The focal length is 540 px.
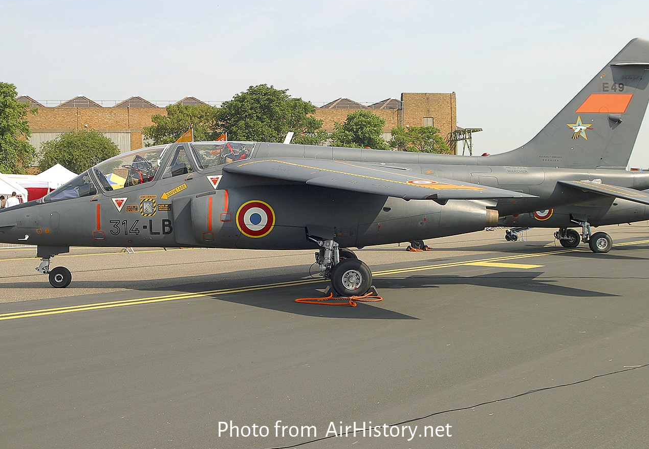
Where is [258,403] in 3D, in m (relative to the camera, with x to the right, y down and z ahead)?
(-0.58, 1.56, 4.75)

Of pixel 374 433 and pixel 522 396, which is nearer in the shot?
pixel 374 433

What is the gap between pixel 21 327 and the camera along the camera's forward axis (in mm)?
7752

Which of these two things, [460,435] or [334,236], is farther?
[334,236]

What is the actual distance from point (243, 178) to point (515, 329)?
5.54 meters

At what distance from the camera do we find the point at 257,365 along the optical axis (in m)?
5.87

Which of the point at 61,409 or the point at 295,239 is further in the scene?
the point at 295,239

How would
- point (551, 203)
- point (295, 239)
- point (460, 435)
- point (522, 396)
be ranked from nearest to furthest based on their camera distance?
1. point (460, 435)
2. point (522, 396)
3. point (295, 239)
4. point (551, 203)

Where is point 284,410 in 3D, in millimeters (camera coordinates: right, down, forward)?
(-334, 1566, 4578)

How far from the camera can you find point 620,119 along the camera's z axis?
1384 centimetres

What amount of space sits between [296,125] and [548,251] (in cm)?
4854

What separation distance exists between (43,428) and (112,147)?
73.2 m

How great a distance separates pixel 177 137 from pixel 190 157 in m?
60.2

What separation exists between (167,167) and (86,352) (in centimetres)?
491

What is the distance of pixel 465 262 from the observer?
15.5 metres

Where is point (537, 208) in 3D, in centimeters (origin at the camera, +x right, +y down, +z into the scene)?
(515, -38, 1296)

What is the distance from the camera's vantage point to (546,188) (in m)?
12.6

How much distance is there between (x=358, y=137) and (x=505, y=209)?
5751cm

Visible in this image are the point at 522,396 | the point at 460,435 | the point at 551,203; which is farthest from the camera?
the point at 551,203

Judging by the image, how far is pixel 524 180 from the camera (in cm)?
1237

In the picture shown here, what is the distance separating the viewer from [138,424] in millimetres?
4298

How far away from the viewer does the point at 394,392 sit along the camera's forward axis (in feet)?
16.2

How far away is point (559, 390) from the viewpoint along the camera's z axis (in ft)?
16.3
